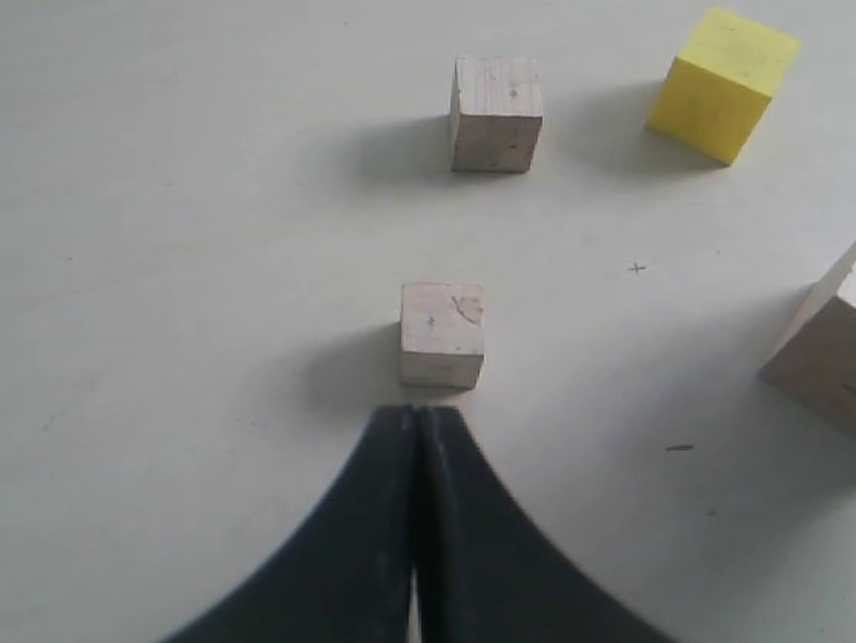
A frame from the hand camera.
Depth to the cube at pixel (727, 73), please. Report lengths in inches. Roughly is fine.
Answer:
17 inches
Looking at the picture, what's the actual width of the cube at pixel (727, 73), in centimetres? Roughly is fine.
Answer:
6 centimetres
